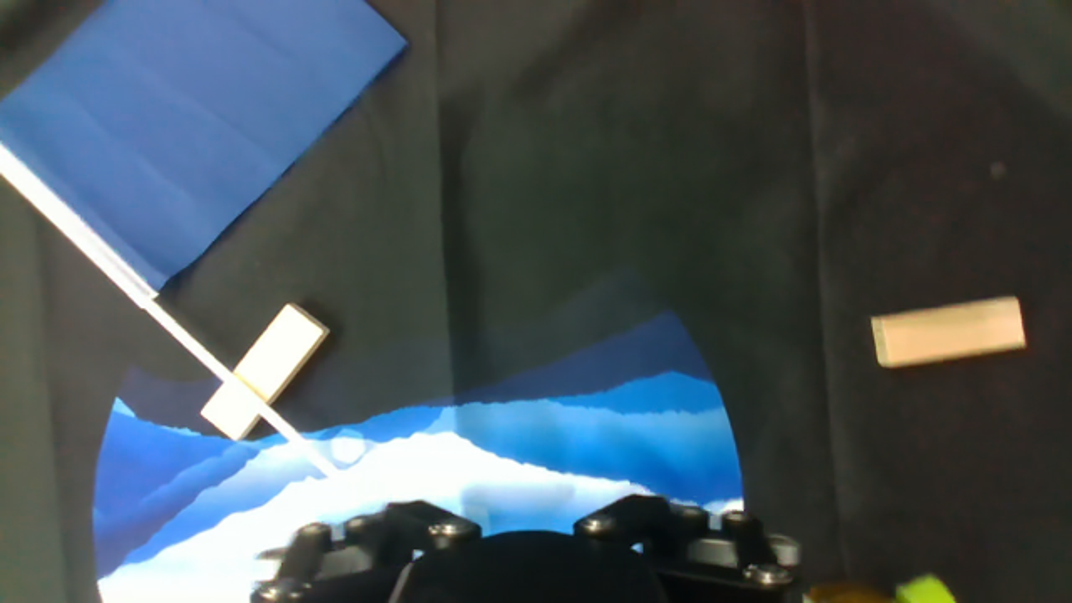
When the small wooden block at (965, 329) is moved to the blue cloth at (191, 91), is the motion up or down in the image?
Up
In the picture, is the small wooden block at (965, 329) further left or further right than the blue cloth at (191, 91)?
Right
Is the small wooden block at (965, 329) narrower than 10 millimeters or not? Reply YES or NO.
NO
